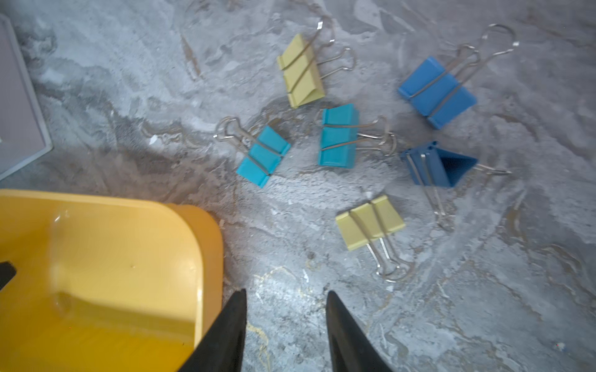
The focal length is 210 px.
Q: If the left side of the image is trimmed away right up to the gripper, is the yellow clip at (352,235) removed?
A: no
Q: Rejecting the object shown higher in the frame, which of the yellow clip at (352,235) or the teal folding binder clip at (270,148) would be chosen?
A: the yellow clip
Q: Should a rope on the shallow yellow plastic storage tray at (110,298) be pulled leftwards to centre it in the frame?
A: no
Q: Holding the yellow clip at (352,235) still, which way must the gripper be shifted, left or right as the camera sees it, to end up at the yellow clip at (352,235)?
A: right
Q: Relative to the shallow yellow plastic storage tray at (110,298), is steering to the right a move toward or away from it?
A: away from
